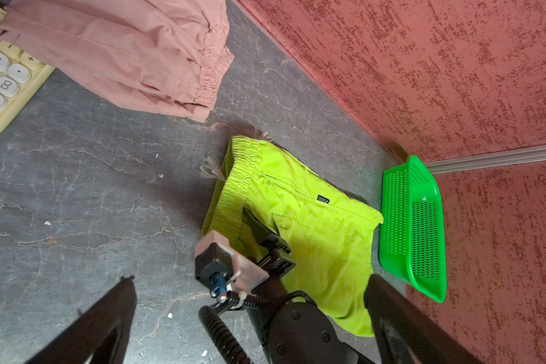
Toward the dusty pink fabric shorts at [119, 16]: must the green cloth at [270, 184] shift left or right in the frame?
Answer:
left
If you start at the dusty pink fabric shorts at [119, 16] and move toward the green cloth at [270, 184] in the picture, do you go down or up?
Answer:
down
